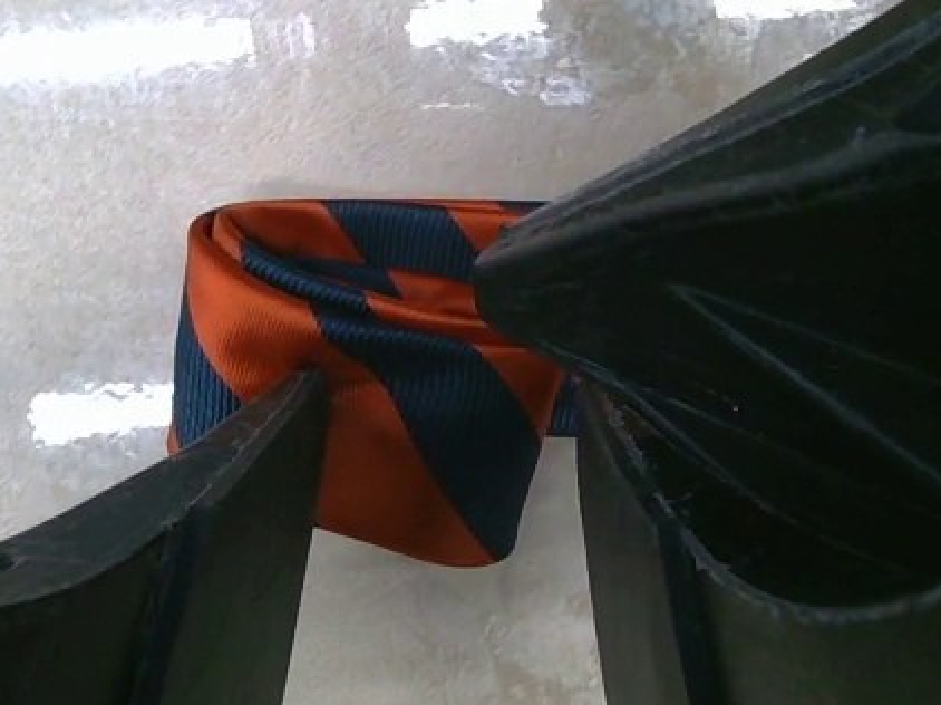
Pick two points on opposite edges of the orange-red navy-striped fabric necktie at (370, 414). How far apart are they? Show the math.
Real size ≈ 6.0 cm
Endpoints: (362, 539), (386, 202)
Size in pixels = √((386 − 362)² + (539 − 202)²) = 338 px
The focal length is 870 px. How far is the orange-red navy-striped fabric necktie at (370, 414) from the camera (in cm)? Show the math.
Depth = focal length × real size ÷ size in pixels = 870 × 6.0 ÷ 338 = 15.4 cm
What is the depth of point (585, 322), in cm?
11.4
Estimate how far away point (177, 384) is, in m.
0.154
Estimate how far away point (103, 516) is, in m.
0.087
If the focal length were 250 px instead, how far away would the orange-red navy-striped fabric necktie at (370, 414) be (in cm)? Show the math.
Depth = focal length × real size ÷ size in pixels = 250 × 6.0 ÷ 338 = 4.4 cm
